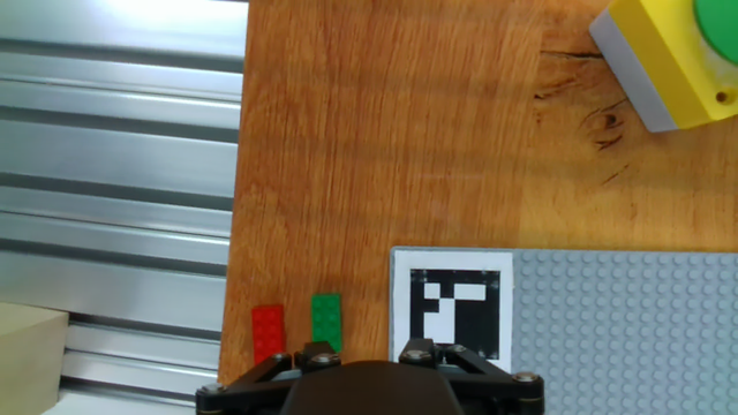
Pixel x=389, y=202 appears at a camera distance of 296mm.
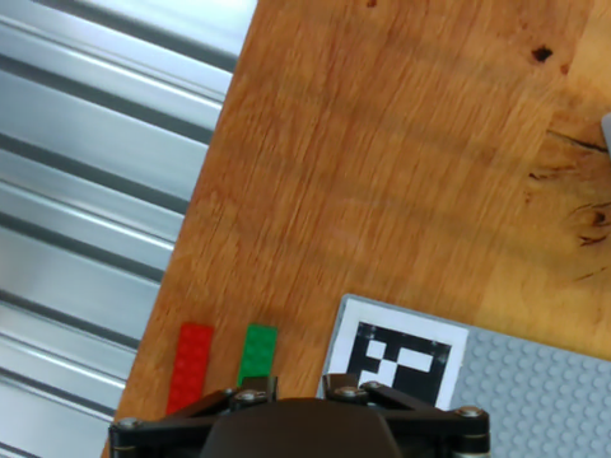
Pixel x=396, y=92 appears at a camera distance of 302mm.
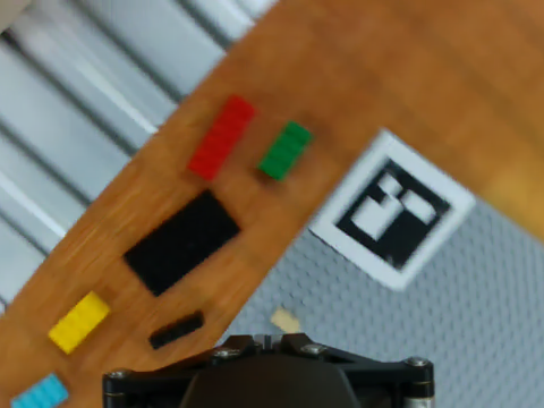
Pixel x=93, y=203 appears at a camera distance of 298mm.
